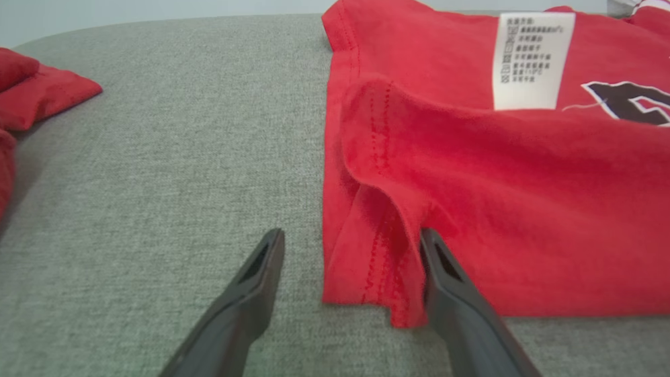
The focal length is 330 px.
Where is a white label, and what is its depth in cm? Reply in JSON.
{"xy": [533, 60], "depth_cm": 10.9}
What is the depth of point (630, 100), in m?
0.16
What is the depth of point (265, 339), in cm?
9.3
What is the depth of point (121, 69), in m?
0.20
